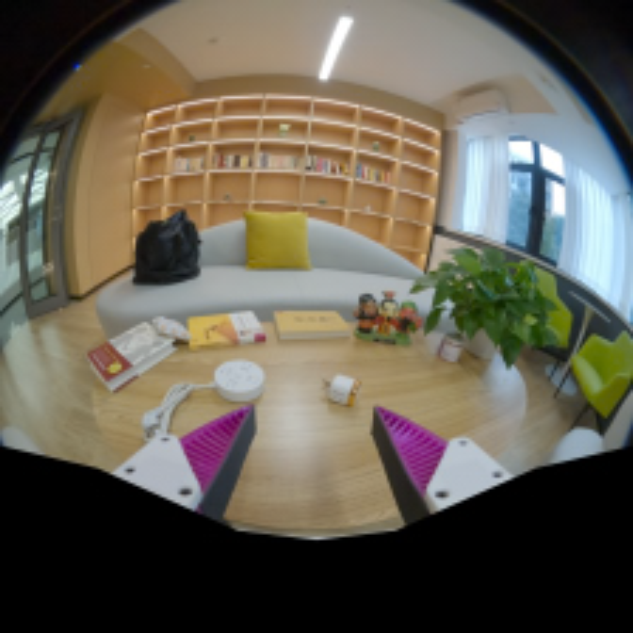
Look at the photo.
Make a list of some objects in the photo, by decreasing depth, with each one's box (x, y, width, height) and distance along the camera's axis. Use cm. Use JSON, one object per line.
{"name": "wooden bookshelf", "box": [133, 93, 308, 175], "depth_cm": 261.4}
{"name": "gray sofa", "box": [96, 218, 336, 121], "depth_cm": 160.2}
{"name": "yellow pillow", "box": [243, 212, 68, 56], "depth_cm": 138.9}
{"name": "black backpack", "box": [133, 209, 68, 76], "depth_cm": 96.9}
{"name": "yellow and white book", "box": [274, 311, 76, 28], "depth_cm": 67.8}
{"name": "colorful cartoon figurine", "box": [398, 302, 23, 31], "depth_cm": 67.4}
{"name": "colorful cartoon figurine", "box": [376, 291, 22, 45], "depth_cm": 67.1}
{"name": "colorful cartoon figurine", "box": [353, 294, 26, 39], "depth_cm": 67.1}
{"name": "green potted plant", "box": [410, 249, 147, 118], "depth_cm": 51.4}
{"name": "white round power strip", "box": [215, 359, 51, 42], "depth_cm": 43.8}
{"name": "red and white book", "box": [88, 322, 87, 71], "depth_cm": 39.0}

